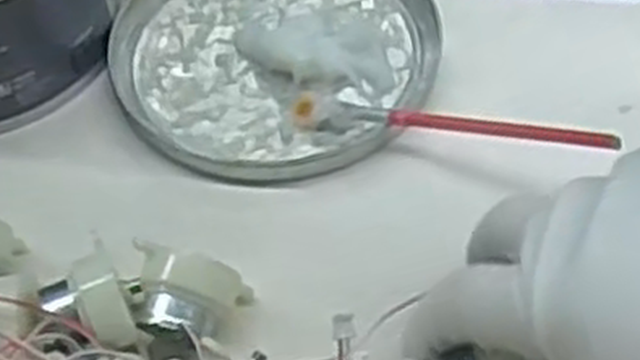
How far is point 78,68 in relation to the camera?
0.429m

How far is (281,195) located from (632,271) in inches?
6.27

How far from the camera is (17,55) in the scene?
0.417 meters

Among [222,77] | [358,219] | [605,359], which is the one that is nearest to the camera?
[605,359]

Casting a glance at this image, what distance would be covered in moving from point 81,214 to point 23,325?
6.8 centimetres

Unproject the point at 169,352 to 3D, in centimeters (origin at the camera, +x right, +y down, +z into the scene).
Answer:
(-5.0, 5.7, 36.2)

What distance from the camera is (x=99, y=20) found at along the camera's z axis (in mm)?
431

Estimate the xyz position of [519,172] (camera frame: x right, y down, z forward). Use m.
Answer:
(0.070, -0.003, 0.384)

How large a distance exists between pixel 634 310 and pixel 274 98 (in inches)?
7.69

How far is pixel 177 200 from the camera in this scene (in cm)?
40.4

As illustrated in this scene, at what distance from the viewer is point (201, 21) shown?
0.457m

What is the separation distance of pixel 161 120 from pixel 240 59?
1.70 inches

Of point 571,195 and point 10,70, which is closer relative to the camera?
point 571,195

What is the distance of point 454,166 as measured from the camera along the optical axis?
397 mm

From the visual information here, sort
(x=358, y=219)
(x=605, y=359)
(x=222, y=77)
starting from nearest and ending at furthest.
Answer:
(x=605, y=359) → (x=358, y=219) → (x=222, y=77)

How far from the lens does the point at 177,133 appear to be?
0.421 metres

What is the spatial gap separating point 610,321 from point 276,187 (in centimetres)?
16.2

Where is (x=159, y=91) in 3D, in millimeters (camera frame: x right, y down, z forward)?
(-63, -35, 433)

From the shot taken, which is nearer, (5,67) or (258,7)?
(5,67)

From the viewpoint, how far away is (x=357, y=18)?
45.3cm

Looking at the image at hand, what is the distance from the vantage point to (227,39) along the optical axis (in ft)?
1.478

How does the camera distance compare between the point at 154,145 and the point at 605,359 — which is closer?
the point at 605,359

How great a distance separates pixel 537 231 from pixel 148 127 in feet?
0.586
